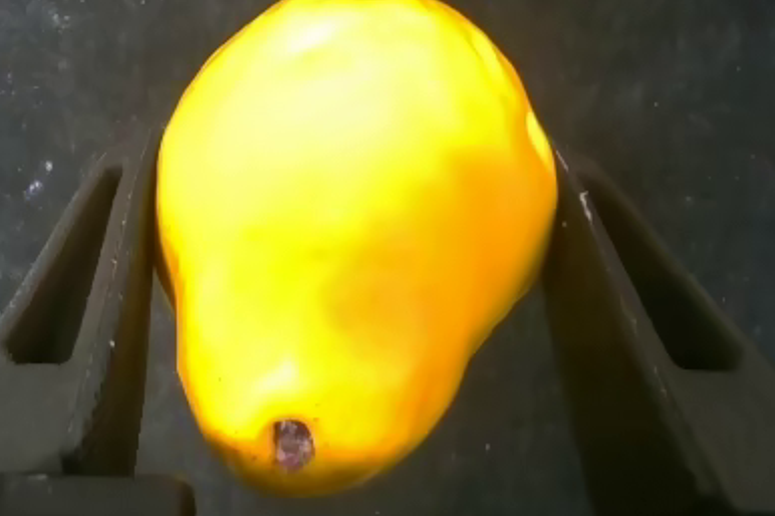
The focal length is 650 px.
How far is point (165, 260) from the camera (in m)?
0.11
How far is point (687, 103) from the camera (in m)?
0.14
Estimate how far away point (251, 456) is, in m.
0.08
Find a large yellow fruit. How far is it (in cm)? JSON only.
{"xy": [360, 191], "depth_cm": 8.5}
